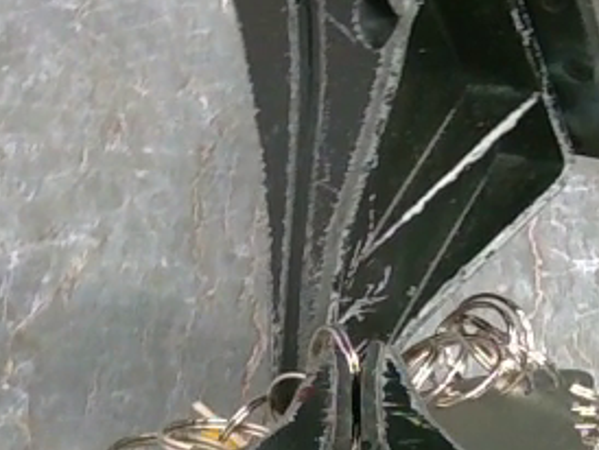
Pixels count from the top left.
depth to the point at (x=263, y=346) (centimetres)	32.0
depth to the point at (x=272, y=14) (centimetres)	15.4
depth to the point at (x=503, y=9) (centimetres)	15.1
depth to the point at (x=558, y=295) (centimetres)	33.2
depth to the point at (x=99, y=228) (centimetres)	34.6
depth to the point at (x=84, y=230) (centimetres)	34.6
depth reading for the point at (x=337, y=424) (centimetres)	10.9
